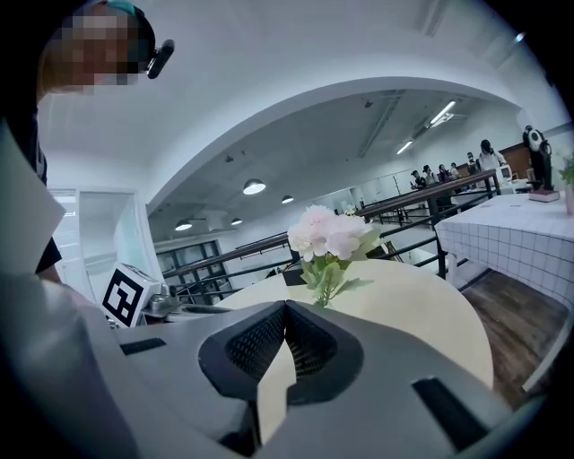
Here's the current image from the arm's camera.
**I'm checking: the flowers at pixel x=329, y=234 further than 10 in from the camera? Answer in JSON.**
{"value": false}

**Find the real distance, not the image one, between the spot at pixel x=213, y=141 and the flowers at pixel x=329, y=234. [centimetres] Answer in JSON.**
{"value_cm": 158.8}

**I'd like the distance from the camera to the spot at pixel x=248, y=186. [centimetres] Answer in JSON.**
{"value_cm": 269.3}

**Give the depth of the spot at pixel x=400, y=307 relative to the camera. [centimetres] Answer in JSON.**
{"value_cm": 26.2}

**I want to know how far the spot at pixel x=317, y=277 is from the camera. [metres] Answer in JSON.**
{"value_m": 0.199}

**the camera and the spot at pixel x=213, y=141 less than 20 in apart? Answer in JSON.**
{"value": false}

